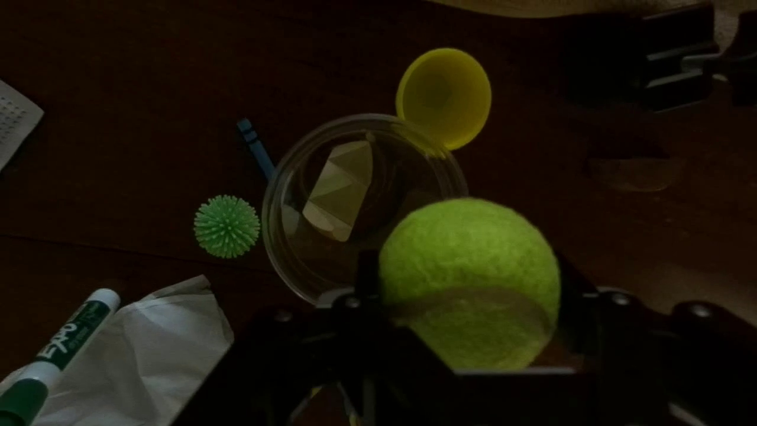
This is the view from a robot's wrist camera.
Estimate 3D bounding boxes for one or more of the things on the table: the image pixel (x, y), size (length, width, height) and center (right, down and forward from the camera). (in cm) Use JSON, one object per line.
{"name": "yellow plastic cup", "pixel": [445, 92], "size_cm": [5.8, 5.3, 3.1], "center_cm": [4.0, -7.7, 28.2]}

